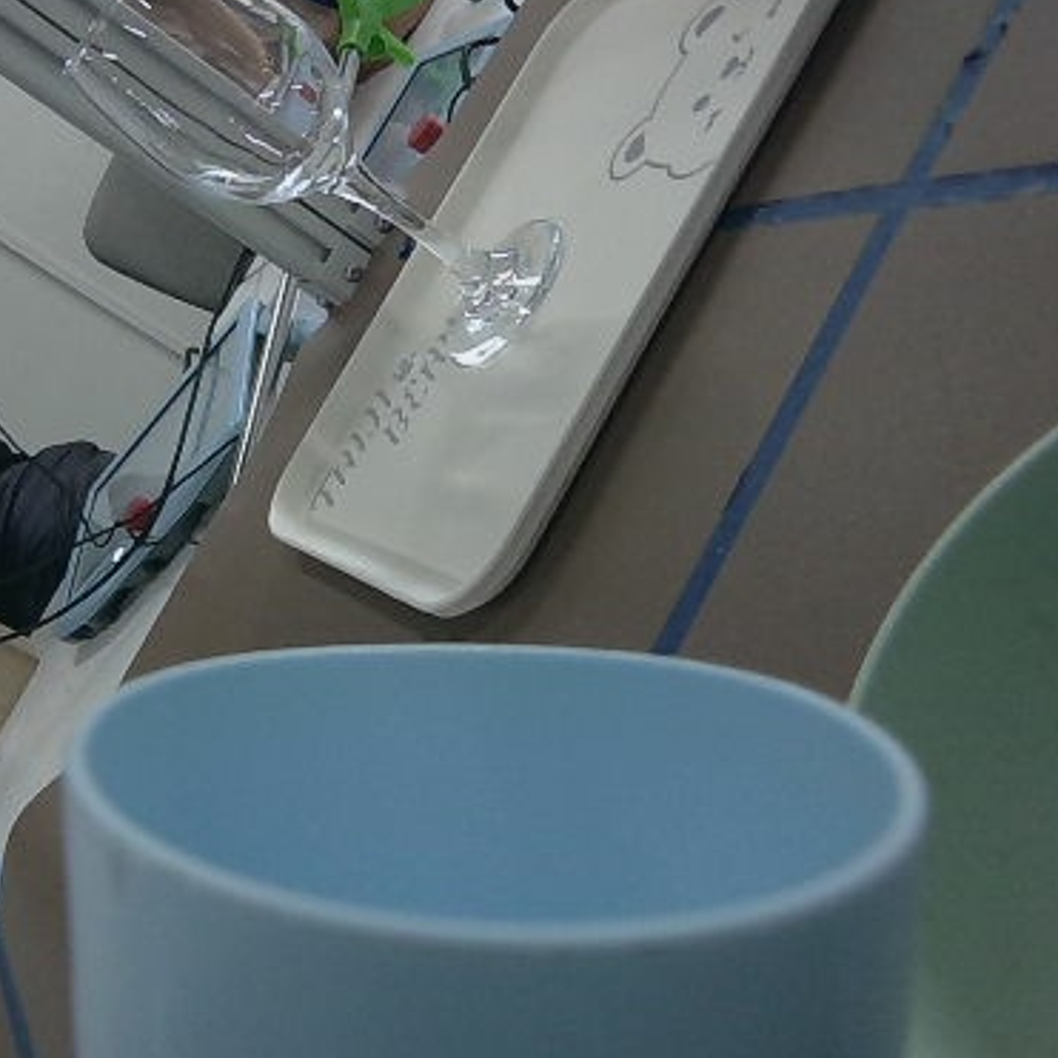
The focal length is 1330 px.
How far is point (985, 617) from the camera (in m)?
0.211
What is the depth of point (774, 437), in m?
0.358
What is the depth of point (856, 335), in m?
0.352
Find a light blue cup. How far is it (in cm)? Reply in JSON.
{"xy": [389, 851], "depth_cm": 16.1}
